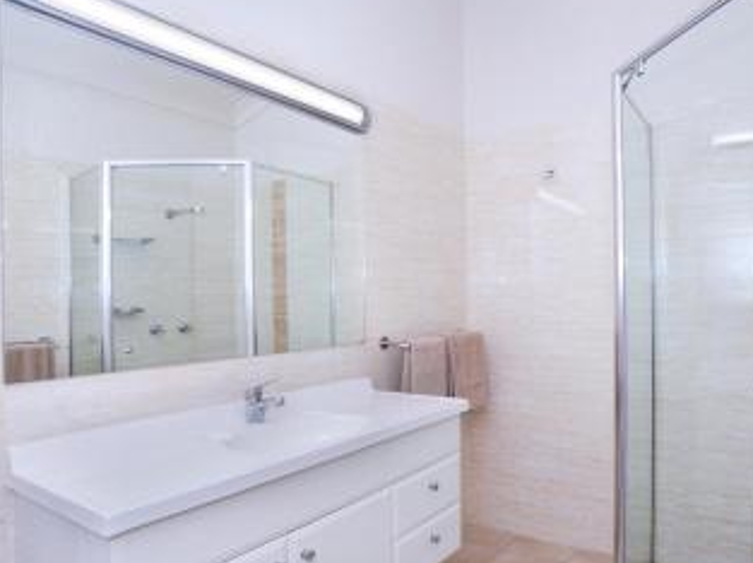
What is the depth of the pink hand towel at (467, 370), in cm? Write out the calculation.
Edges: (469, 331), (473, 410)
True span ≈ 35.3 cm
Span in pixels = √((473 - 469)² + (410 - 331)²) = 79 px
Focal length ≈ 580 px
Distance = focal length × true span / span in pixels = 580 × 35.3 / 79 = 259.2 cm
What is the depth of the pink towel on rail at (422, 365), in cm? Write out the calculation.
Edges: (424, 336), (424, 394)
True span ≈ 23.3 cm
Span in pixels = 394 - 336 = 58 px
Distance = focal length × true span / span in pixels = 580 × 23.3 / 58 = 233.0 cm
